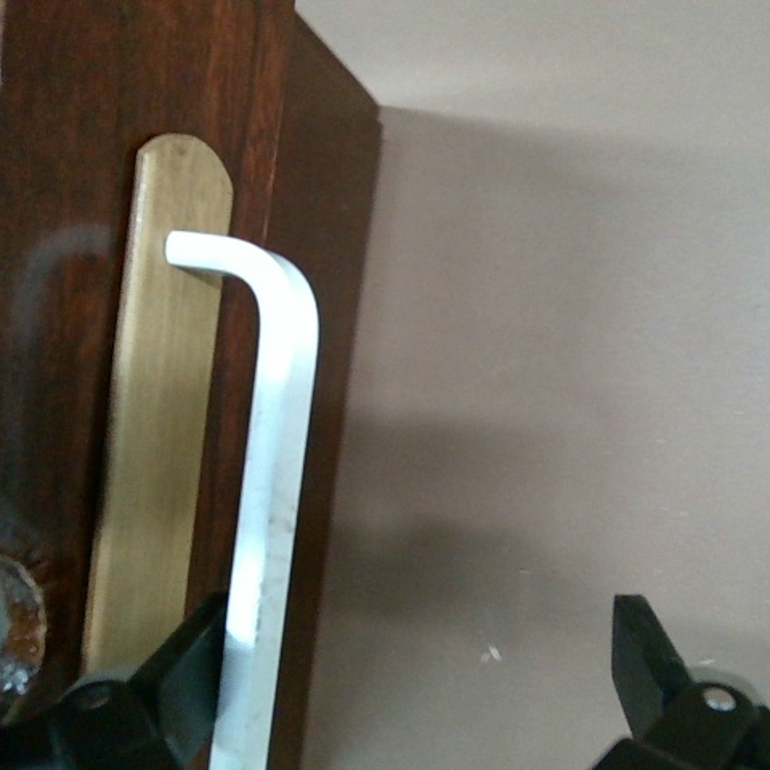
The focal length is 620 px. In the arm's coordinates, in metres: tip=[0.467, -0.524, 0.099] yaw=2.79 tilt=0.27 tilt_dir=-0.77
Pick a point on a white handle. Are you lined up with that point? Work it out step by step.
White handle: pixel (271, 464)
Spot straight below the gripper: (507, 538)
Error right in the image ~ -0.017 m
Error up in the image ~ 0.047 m
Image right, in the arm's axes = (cos(yaw), sin(yaw)) = (cos(2.79), sin(2.79)) = (-0.939, 0.344)
Image up, in the arm's axes = (-sin(yaw), cos(yaw)) = (-0.344, -0.939)
Move = error right * image right + error up * image up = -0.017 * (-0.939, 0.344) + 0.047 * (-0.344, -0.939) = (0.000, -0.050) m
Goal = tip + move = (0.467, -0.524) + (0.000, -0.050) = (0.467, -0.574) m
Distance to move = sqrt(0.000**2 + (-0.050)**2) = 0.050 m
Lined up (within 0.02 m)? 0.050 >= 0.02, so no
